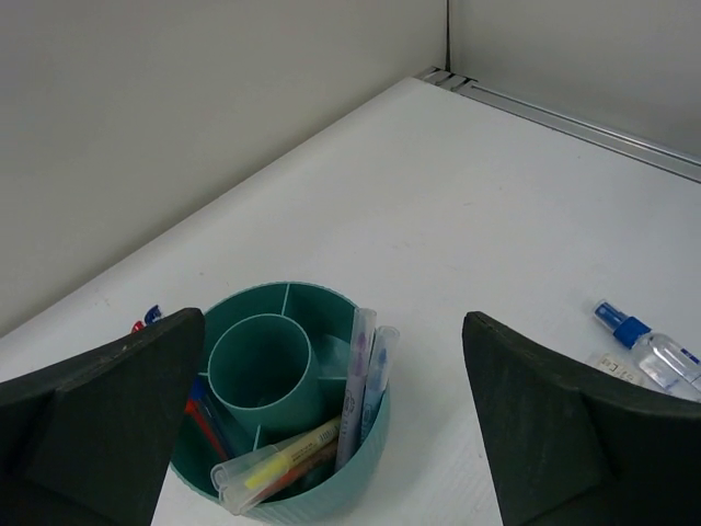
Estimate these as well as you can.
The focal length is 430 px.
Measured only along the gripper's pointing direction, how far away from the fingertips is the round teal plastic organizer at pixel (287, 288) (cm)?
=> Close to 10.4 cm.
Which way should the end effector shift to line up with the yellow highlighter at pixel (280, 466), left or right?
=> Left, as far as I can tell.
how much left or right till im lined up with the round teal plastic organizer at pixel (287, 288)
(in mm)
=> Approximately 37 mm left.
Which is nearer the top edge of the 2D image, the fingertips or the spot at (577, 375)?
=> The fingertips are closer to the top edge than the spot at (577, 375).
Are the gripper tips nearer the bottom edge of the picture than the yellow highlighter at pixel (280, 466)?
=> No.
